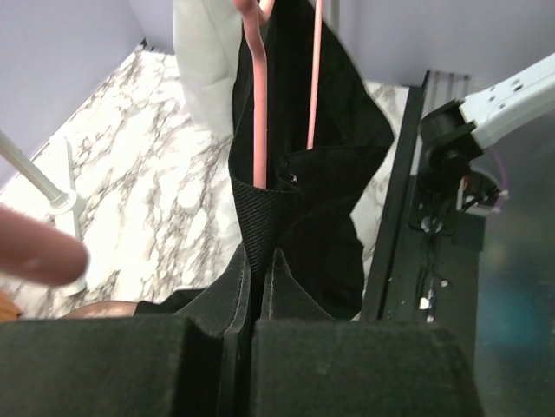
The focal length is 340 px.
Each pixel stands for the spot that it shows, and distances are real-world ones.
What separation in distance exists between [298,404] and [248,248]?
0.09 metres

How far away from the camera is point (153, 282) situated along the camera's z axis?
0.53m

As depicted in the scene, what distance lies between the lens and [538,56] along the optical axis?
64.7cm

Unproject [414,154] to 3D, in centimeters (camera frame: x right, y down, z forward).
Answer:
(24.9, -10.8, 62.9)

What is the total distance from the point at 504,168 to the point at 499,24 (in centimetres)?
27.5

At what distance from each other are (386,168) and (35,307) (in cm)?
62.1

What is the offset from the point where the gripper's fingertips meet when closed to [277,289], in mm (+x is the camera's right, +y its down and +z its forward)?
(6, 2, -56)

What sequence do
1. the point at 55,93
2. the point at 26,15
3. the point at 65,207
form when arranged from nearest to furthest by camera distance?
the point at 65,207
the point at 26,15
the point at 55,93

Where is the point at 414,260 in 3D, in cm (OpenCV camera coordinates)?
(20.6, 7.2, 51.5)

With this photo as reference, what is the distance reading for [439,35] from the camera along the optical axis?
67.5 cm

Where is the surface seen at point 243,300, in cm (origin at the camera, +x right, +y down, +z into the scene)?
(-0.9, 2.2, 8.6)

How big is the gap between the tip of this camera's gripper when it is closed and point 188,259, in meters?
0.42

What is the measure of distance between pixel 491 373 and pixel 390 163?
35.9cm

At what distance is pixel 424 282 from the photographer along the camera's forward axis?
1.625ft

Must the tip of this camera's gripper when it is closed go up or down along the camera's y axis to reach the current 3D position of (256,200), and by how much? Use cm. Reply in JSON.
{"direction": "up", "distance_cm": 2.3}

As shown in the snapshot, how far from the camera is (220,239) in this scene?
0.56 meters

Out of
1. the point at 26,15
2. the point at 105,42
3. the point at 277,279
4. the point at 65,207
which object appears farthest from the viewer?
the point at 105,42

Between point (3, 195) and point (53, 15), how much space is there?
37.8 centimetres

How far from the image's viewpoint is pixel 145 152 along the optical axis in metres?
0.68

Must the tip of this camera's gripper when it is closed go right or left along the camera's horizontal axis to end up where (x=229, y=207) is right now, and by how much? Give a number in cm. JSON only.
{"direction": "left", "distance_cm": 8.2}

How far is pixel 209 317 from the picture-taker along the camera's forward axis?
7.4 centimetres

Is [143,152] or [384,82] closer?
[143,152]

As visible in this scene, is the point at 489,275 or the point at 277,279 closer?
the point at 277,279

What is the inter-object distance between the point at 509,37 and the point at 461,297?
51.3 cm

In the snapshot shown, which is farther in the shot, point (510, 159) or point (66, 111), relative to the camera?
point (66, 111)

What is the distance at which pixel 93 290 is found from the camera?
0.53 m

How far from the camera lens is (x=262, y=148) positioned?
107 millimetres
